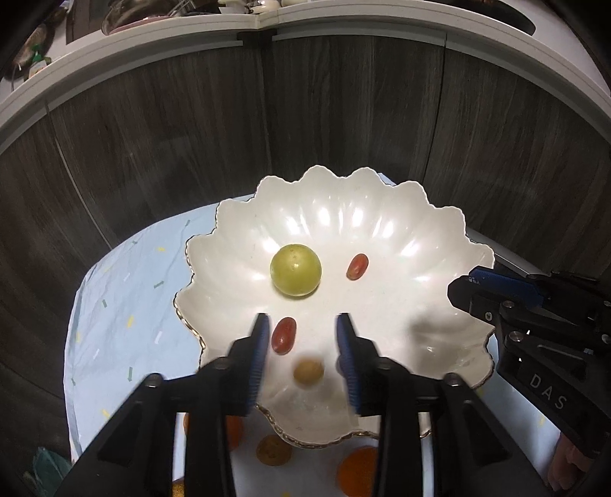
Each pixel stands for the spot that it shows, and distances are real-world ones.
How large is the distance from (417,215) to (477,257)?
89 millimetres

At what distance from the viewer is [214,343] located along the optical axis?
0.151 metres

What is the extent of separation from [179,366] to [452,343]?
0.803 ft

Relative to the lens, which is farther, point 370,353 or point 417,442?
point 370,353

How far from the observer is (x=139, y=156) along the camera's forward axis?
303mm

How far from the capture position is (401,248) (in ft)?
0.841

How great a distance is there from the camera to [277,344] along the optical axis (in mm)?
181

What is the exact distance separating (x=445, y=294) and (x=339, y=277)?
0.113m

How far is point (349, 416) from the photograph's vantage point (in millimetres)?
129

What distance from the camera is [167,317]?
0.713ft

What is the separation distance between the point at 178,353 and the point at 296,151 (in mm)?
483

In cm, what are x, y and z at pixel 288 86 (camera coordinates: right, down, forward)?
(-3.1, -36.7, 40.0)

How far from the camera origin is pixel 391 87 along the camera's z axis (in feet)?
0.958

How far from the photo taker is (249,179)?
0.554 m

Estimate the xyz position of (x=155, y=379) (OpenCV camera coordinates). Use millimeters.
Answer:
(-53, 43, 64)

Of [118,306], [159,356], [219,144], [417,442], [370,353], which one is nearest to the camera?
[417,442]

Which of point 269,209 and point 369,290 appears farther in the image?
point 269,209
